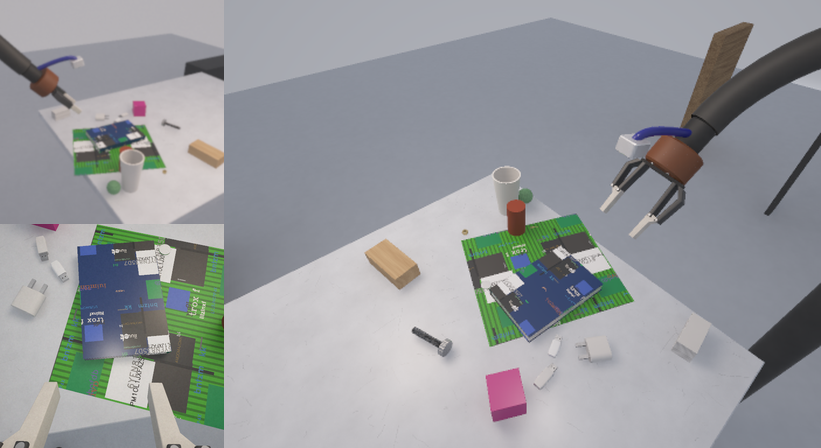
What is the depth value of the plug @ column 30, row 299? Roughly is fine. roughly 29cm
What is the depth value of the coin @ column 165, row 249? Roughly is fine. roughly 33cm
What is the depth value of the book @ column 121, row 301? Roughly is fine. roughly 28cm
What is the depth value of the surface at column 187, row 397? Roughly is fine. roughly 27cm
